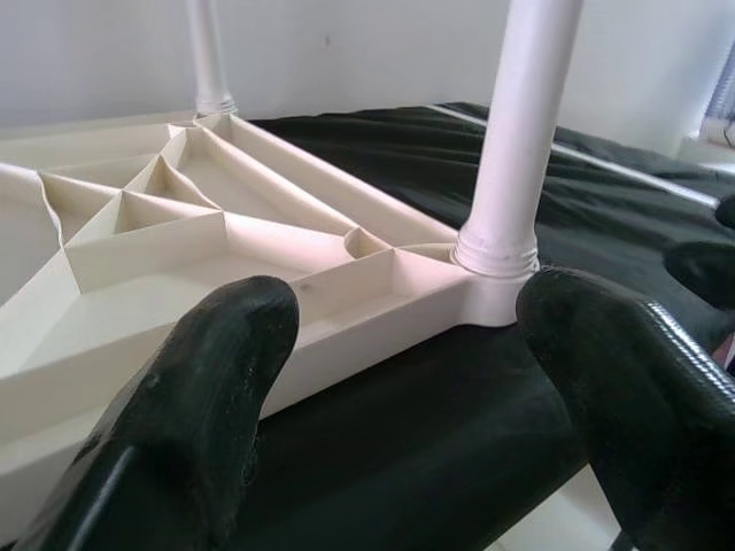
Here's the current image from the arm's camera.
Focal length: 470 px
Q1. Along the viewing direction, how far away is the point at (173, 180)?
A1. Around 385 mm.

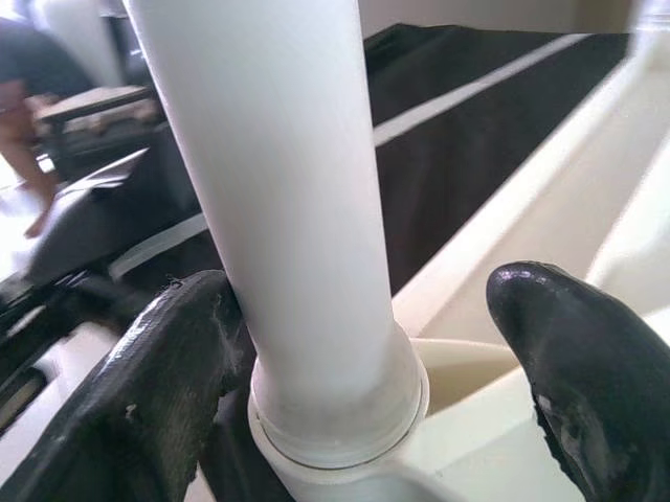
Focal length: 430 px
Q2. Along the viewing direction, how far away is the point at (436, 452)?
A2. Around 98 mm.

